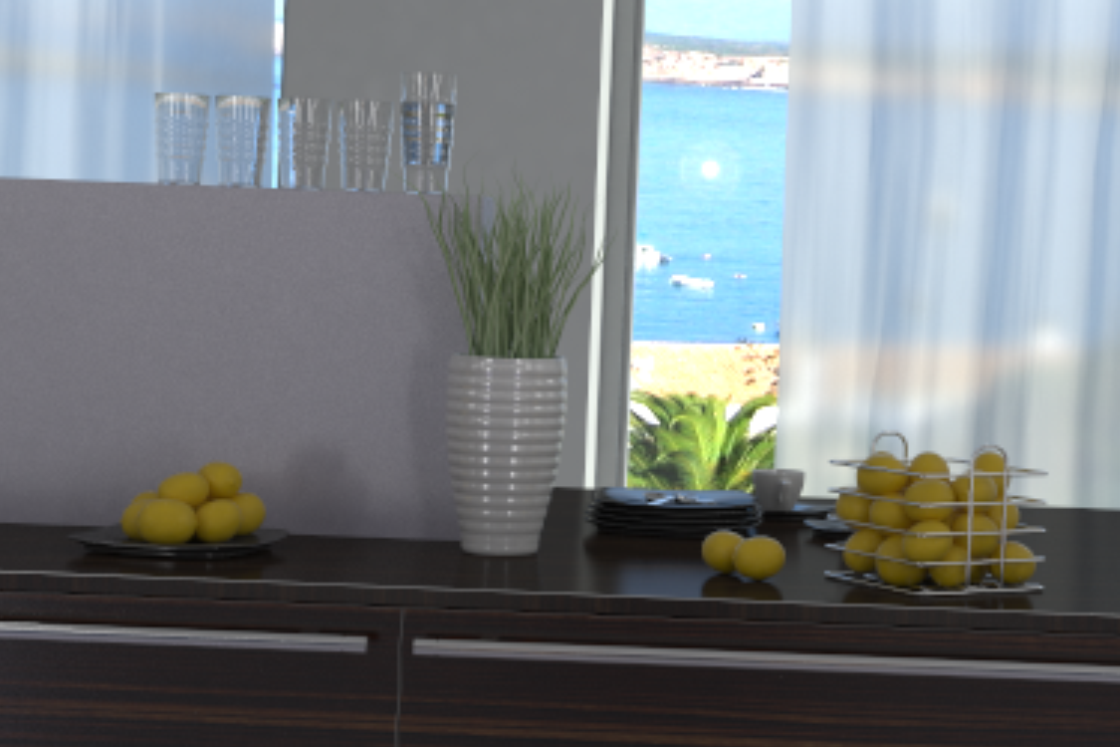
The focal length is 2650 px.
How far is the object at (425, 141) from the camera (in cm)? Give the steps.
Opposite edges: (428, 99), (424, 194)
Physical size ≈ 12.5 cm
Apparent size = √((428 − 424)² + (194 − 99)²) = 95 px
Depth = focal length × physical size / apparent size = 2650 × 12.5 / 95 = 348.7 cm
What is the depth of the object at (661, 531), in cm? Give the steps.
Opposite edges: (592, 534), (760, 522)
Physical size ≈ 23.3 cm
Apparent size = √((760 − 592)² + (534 − 522)²) = 168 px
Depth = focal length × physical size / apparent size = 2650 × 23.3 / 168 = 367.5 cm
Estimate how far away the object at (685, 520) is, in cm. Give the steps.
Opposite edges: (589, 521), (761, 522)
Physical size ≈ 23.7 cm
Apparent size = √((761 − 589)² + (522 − 521)²) = 172 px
Depth = focal length × physical size / apparent size = 2650 × 23.7 / 172 = 365.1 cm
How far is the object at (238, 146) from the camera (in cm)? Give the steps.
Opposite edges: (243, 95), (240, 186)
Physical size ≈ 11.9 cm
Apparent size = √((243 − 240)² + (186 − 95)²) = 91 px
Depth = focal length × physical size / apparent size = 2650 × 11.9 / 91 = 346.5 cm
